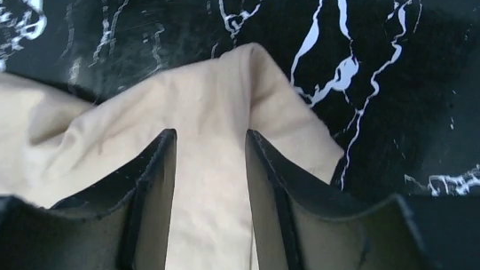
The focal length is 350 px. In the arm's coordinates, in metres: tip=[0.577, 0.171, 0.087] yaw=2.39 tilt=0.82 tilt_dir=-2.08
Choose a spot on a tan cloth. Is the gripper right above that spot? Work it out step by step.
Tan cloth: at (6, 132)
Spot straight below the gripper: (233, 118)
Error right in the picture: about -0.184 m
Error up in the picture: about -0.021 m
Picture right, in the arm's axes = (cos(yaw), sin(yaw)) = (cos(2.39), sin(2.39)) = (-0.731, 0.683)
Picture up, in the arm's axes = (-sin(yaw), cos(yaw)) = (-0.683, -0.731)
Move = error right * picture right + error up * picture up = -0.184 * (-0.731, 0.683) + (-0.021) * (-0.683, -0.731) = (0.149, -0.110) m
Target = tip + move = (0.577, 0.171) + (0.149, -0.110) = (0.726, 0.061) m
Distance to move = sqrt(0.149^2 + (-0.110)^2) = 0.185 m
Lined up (within 0.02 m)? 0.185 >= 0.02, so no
